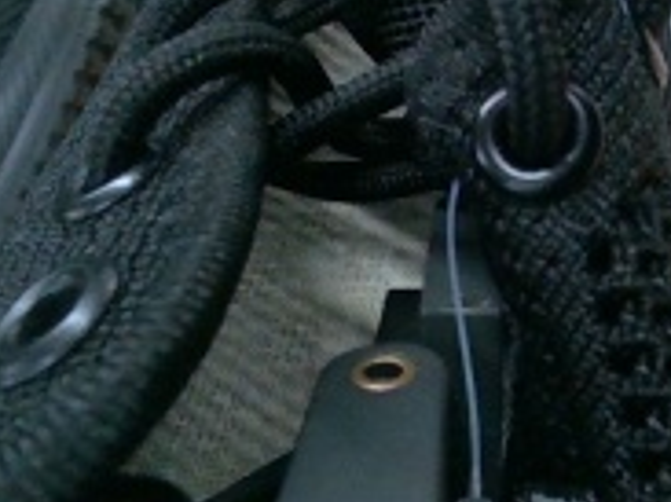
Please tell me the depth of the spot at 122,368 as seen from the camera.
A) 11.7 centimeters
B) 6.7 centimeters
B) 6.7 centimeters

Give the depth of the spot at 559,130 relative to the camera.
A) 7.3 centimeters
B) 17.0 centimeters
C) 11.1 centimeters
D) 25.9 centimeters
A) 7.3 centimeters

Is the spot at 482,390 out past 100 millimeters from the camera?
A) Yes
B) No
B) No

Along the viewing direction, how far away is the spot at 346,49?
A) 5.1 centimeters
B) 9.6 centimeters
B) 9.6 centimeters

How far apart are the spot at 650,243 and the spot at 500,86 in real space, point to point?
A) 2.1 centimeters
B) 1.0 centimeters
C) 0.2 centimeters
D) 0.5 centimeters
A) 2.1 centimeters

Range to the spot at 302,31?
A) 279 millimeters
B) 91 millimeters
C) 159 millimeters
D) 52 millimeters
B) 91 millimeters

